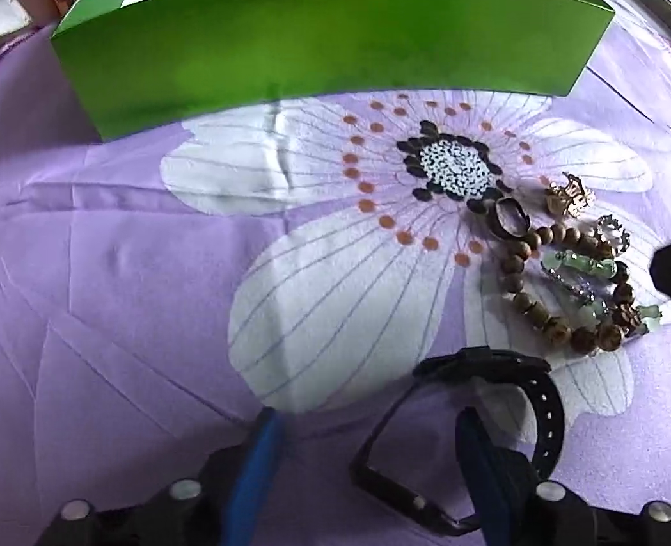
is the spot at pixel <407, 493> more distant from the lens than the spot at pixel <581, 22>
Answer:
no
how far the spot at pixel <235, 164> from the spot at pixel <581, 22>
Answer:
193 mm
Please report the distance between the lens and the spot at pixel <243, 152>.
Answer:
170 mm
